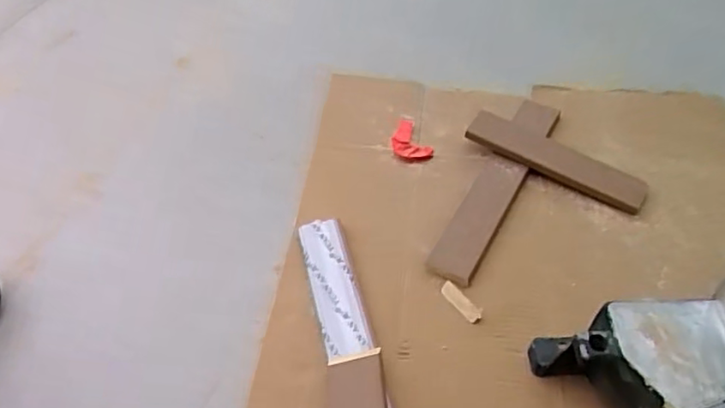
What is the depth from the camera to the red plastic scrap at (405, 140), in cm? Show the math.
Opposite edges: (400, 119), (429, 159)
Physical size across the view ≈ 6.1 cm
Size in pixels = √((429 − 400)² + (159 − 119)²) = 49 px
Focal length ≈ 640 px
Distance = focal length × physical size ÷ size in pixels = 640 × 6.1 ÷ 49 = 79.7 cm
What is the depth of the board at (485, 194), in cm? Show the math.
Opposite edges: (539, 103), (444, 278)
Physical size across the view ≈ 23.4 cm
Size in pixels = √((539 − 444)² + (278 − 103)²) = 199 px
Distance = focal length × physical size ÷ size in pixels = 640 × 23.4 ÷ 199 = 75.3 cm
